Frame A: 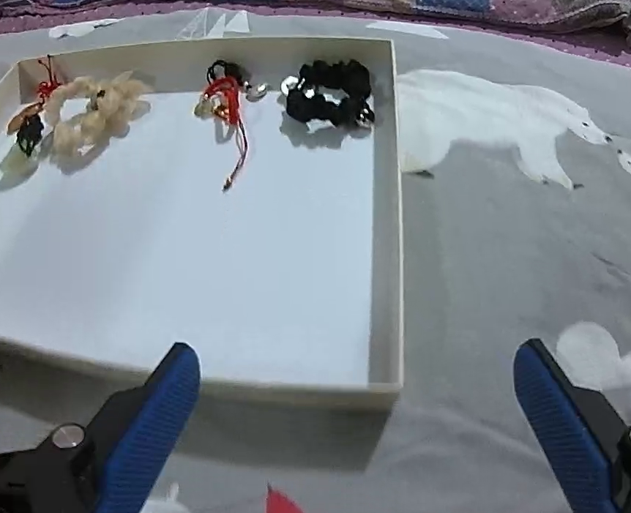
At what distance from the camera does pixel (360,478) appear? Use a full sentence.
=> The distance between the lens and pixel (360,478) is 17.3 cm.
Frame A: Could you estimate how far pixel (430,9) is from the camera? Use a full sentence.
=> The camera is separated from pixel (430,9) by 83.9 cm.
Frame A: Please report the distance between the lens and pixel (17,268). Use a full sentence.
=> Measured from the camera, pixel (17,268) is 23.6 cm away.
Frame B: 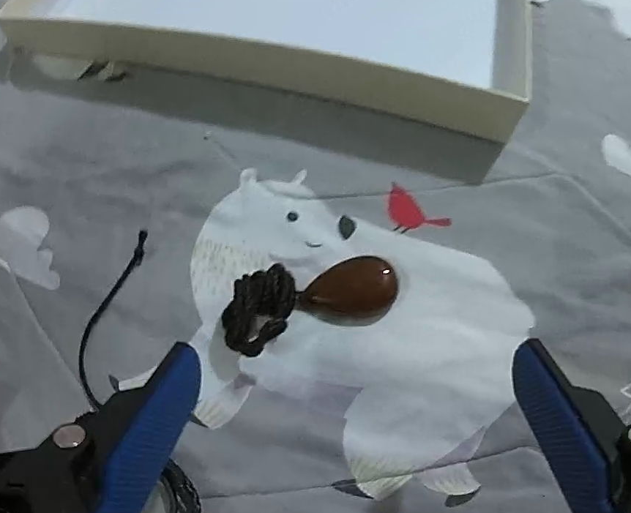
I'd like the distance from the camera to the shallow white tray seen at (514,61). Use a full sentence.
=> From where the picture was taken, the shallow white tray seen at (514,61) is about 20.4 cm away.
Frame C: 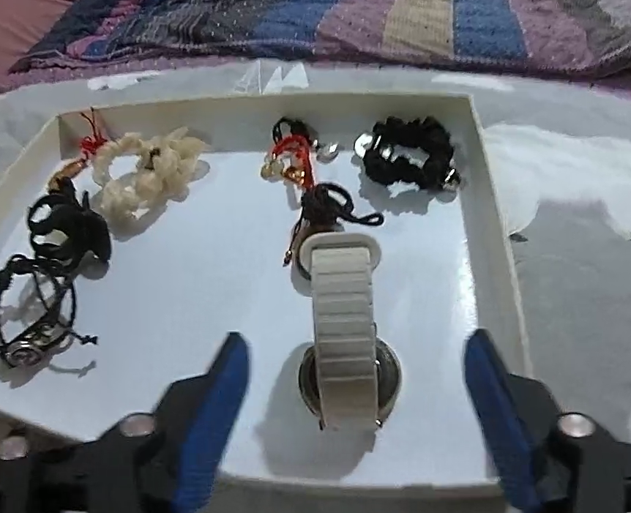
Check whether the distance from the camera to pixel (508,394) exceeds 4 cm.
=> yes
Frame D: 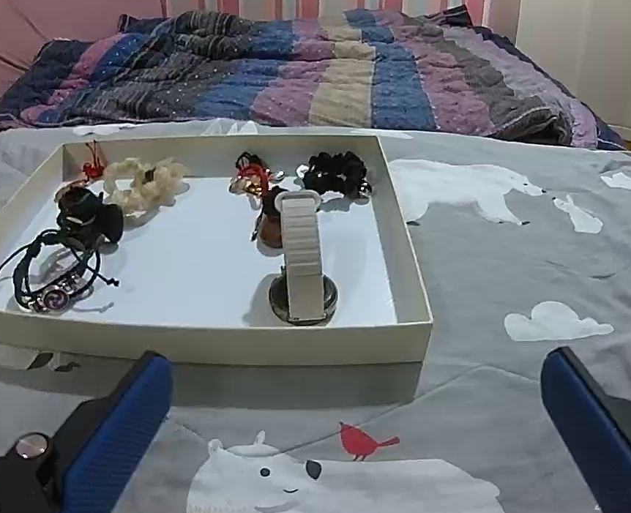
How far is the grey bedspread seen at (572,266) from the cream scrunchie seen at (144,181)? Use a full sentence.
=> The Euclidean distance from the grey bedspread seen at (572,266) to the cream scrunchie seen at (144,181) measures 37.5 cm.
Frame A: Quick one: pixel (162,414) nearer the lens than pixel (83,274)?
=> yes
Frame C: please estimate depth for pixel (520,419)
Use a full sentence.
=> From the lens, pixel (520,419) is about 7.9 cm away.
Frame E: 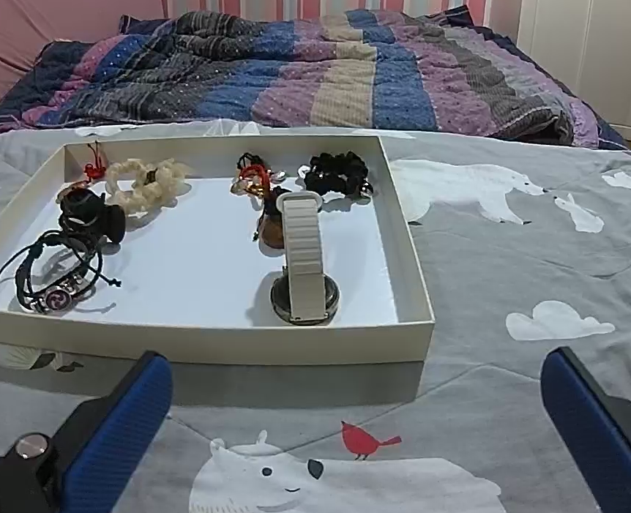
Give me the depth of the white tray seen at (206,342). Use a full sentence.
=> From the viewpoint of this photo, the white tray seen at (206,342) is 23.7 cm away.
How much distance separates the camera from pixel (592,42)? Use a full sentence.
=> From the viewpoint of this photo, pixel (592,42) is 192.4 cm away.
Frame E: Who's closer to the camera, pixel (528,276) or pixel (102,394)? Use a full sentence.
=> Checking pixel (528,276) against pixel (102,394), the one with less depth is pixel (102,394).
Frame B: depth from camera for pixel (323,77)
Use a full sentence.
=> The range from the camera to pixel (323,77) is 20.0 cm.
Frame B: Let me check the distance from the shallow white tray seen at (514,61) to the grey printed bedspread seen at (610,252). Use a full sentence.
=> The direct distance between the shallow white tray seen at (514,61) and the grey printed bedspread seen at (610,252) works out to 11.0 cm.
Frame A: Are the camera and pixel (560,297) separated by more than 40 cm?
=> no
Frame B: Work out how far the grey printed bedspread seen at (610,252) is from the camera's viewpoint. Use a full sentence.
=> The depth at the grey printed bedspread seen at (610,252) is 18.5 cm.
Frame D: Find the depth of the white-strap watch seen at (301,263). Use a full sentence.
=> The white-strap watch seen at (301,263) appears at a camera distance of 25.6 cm.
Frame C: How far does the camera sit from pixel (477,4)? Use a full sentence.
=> Seen from the camera, pixel (477,4) lies at a depth of 100.0 cm.
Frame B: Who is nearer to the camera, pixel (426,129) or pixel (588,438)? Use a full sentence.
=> Comparing pixel (426,129) with pixel (588,438), the nearer to the camera is pixel (588,438).
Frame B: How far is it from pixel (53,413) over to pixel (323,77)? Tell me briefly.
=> Straight-line distance, pixel (53,413) to pixel (323,77): 19.7 cm.
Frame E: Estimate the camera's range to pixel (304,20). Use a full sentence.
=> The distance from the camera to pixel (304,20) is 241.0 cm.
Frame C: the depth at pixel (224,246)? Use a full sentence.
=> The range from the camera to pixel (224,246) is 25.4 cm.
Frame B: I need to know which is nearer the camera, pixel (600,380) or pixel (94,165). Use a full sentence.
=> From the camera's viewpoint, the closer of pixel (600,380) and pixel (94,165) is pixel (600,380).
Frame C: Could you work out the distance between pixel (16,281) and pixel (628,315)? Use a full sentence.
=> Going straight from pixel (16,281) to pixel (628,315) covers 36.8 cm.
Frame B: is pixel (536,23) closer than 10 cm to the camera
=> no
